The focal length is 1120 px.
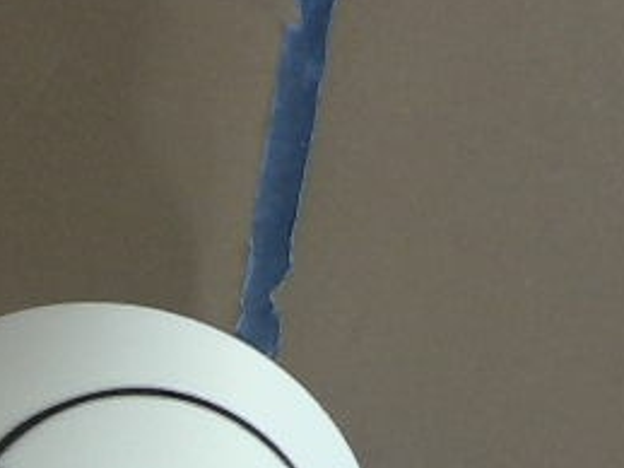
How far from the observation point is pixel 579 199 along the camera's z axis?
0.228 meters

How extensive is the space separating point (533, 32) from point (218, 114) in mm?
64

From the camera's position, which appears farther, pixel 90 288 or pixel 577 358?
pixel 577 358

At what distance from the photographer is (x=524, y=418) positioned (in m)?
0.237

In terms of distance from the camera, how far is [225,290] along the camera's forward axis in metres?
0.219

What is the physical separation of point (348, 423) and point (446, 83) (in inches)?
2.80

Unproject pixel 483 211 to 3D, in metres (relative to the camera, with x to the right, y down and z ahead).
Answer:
(0.034, -0.005, 0.225)

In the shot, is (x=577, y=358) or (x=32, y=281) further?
(x=577, y=358)

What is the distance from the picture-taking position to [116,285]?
21.5 centimetres

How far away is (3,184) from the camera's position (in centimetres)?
20.7

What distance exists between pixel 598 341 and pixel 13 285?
0.390 ft

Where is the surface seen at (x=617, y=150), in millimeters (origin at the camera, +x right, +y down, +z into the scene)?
(62, -17, 228)

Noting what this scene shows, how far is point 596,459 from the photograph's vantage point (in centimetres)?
24.2

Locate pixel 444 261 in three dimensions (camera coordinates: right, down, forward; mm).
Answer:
(27, 5, 226)

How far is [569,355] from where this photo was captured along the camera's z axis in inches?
9.28

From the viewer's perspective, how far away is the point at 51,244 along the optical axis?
0.693 feet

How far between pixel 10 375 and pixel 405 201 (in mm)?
110

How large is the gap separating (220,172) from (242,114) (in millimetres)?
12

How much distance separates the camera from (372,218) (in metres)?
0.221

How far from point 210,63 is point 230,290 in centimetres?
4.4
